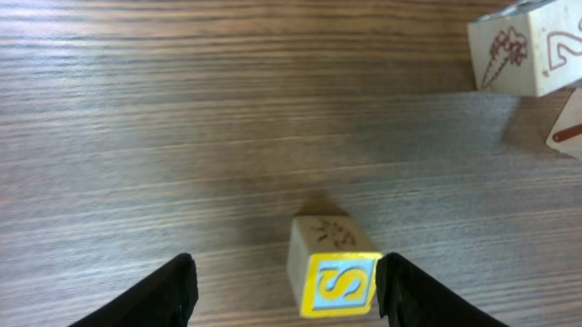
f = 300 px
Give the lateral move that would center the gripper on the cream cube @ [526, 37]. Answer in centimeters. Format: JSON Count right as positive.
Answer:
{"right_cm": 8.0}
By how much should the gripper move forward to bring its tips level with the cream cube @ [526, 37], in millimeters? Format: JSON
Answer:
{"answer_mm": 38}
